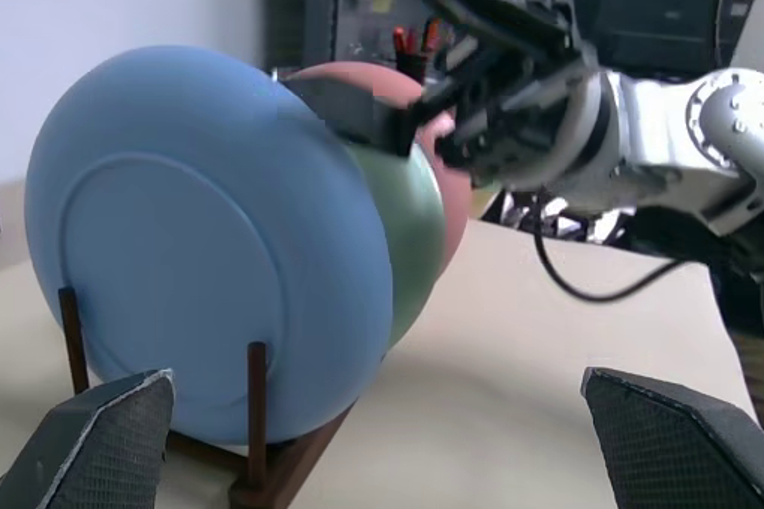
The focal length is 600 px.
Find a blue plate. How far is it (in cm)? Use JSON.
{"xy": [207, 219], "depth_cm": 22.3}
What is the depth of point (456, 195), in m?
0.353
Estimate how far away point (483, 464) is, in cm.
32.4
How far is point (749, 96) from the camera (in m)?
0.278
